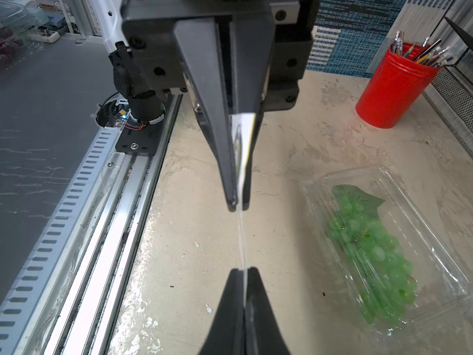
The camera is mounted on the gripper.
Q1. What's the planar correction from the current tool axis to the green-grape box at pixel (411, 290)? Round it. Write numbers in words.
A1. right: twenty-two centimetres, down: eighteen centimetres

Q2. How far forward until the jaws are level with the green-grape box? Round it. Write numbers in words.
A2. twelve centimetres

